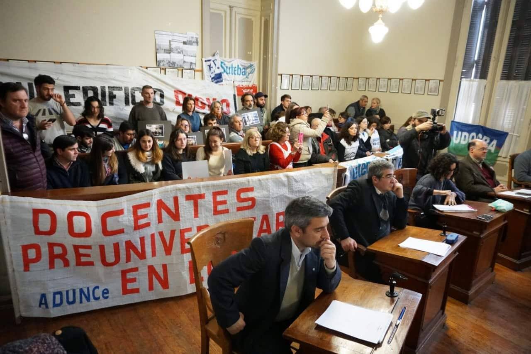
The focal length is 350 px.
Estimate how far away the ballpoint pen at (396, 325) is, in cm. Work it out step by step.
Edge pixels: (405, 306), (388, 344)
Physical span across the line of sight: about 18.2 cm
Span in pixels = sqrt((405 - 388)^2 + (344 - 306)^2) = 42 px
Depth = focal length * physical span / span in pixels = 350 * 18.2 / 42 = 151.7 cm
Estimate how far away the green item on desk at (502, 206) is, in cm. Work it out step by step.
Edge pixels: (491, 202), (511, 209)
Physical span across the line of sight: about 20.2 cm
Span in pixels = sqrt((511 - 491)^2 + (209 - 202)^2) = 21 px
Depth = focal length * physical span / span in pixels = 350 * 20.2 / 21 = 336.7 cm
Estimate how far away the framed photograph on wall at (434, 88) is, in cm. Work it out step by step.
Edge pixels: (433, 79), (433, 95)
Physical span across the line of sight: about 34.7 cm
Span in pixels = 95 - 79 = 16 px
Depth = focal length * physical span / span in pixels = 350 * 34.7 / 16 = 759.1 cm
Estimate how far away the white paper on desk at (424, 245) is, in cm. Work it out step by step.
Edge pixels: (401, 242), (449, 250)
Physical span across the line of sight: about 33.7 cm
Span in pixels = sqrt((449 - 401)^2 + (250 - 242)^2) = 49 px
Depth = focal length * physical span / span in pixels = 350 * 33.7 / 49 = 240.7 cm
